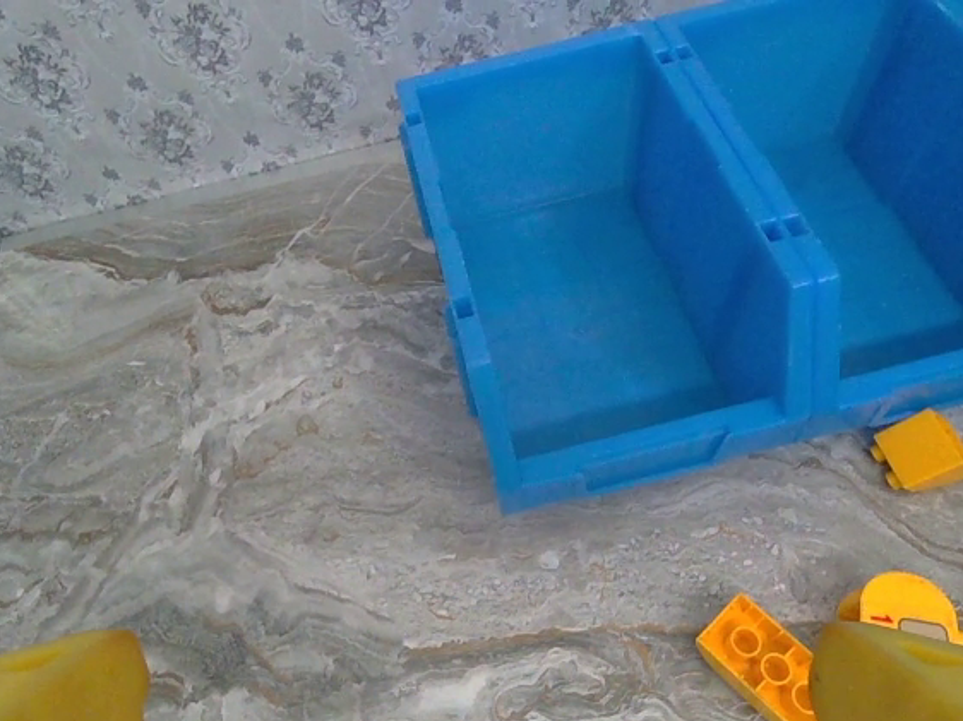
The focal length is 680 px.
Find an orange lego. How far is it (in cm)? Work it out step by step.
Position in the image: (747, 646)
Edge pixels: (751, 702), (801, 646)
Size in the image = sqrt((801 - 751)^2 + (702 - 646)^2) = 75 px
True size: about 3.3 cm
Depth = focal length * true size / size in the image = 680 * 3.3 / 75 = 29.9 cm
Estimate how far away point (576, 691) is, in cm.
32.0
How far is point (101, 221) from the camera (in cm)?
53.3
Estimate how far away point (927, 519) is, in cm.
33.7
